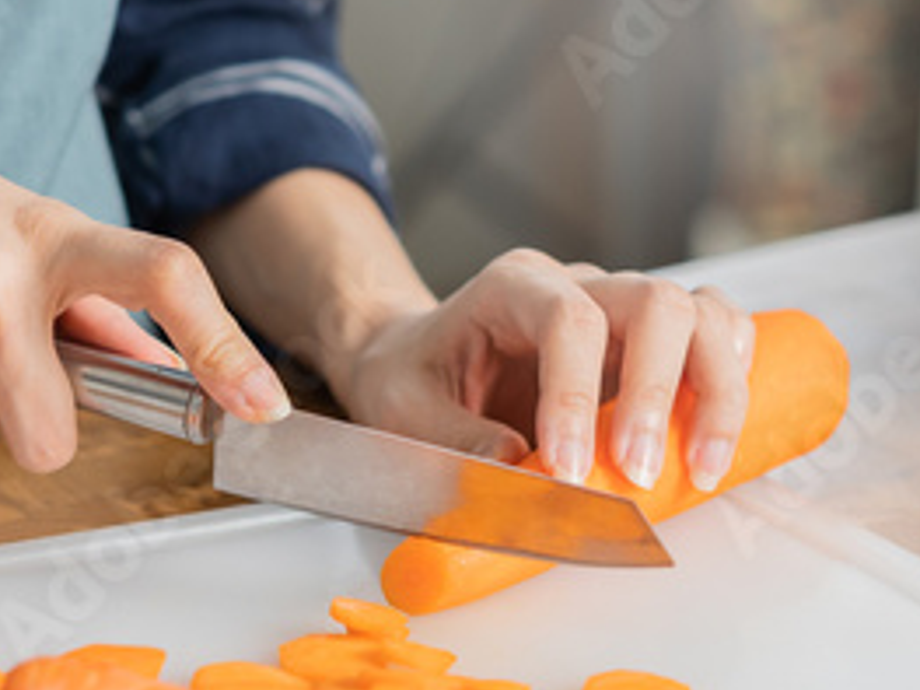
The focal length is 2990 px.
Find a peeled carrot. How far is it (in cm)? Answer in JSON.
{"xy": [764, 446], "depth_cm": 91.0}
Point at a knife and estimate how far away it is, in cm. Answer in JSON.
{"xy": [372, 474], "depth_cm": 84.1}
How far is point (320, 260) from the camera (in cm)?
103.1
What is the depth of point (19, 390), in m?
0.848
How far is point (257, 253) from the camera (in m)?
1.067
